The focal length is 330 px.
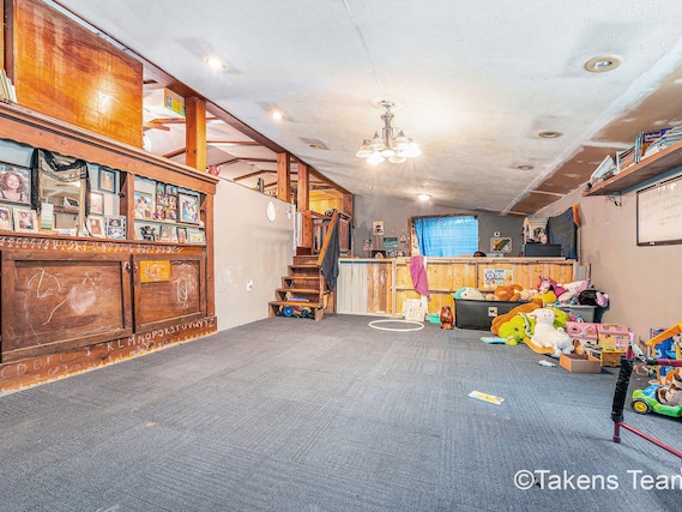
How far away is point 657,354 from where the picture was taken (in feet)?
9.62

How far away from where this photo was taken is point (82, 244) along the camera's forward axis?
3.01 metres

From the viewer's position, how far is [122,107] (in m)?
3.45

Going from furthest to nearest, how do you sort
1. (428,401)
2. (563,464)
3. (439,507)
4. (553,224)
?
(553,224)
(428,401)
(563,464)
(439,507)

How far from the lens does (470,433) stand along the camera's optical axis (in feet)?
6.62

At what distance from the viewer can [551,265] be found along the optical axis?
19.0 feet

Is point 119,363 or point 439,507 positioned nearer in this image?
point 439,507

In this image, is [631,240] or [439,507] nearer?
[439,507]

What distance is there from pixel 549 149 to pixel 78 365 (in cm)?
536

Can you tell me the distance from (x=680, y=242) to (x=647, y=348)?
3.66ft

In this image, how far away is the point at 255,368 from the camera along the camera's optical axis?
3.14m

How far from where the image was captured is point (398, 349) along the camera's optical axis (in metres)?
4.02

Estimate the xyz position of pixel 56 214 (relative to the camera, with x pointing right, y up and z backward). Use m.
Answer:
(-2.59, 0.38, -2.92)

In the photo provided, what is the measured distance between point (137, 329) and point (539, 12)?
14.1 feet

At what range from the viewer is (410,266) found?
648cm

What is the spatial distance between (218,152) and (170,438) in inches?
274

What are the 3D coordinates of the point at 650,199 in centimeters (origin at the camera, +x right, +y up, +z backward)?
(313, 57, -356)

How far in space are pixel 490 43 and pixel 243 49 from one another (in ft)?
6.45

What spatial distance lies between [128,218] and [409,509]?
11.9ft

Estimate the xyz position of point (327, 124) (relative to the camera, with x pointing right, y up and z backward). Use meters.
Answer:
(-0.18, 1.70, -4.30)

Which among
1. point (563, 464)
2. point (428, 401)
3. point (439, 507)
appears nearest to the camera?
point (439, 507)

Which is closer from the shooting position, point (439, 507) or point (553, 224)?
point (439, 507)

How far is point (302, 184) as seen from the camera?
706 centimetres
